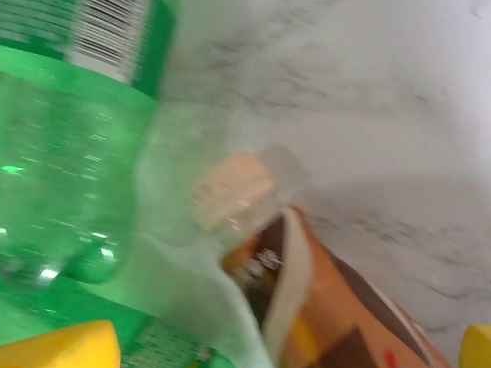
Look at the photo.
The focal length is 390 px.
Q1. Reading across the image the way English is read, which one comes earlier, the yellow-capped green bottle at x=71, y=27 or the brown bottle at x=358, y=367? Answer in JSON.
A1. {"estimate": "the yellow-capped green bottle"}

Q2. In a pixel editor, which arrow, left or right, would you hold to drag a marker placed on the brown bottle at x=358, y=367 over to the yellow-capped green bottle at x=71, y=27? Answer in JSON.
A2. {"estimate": "left"}

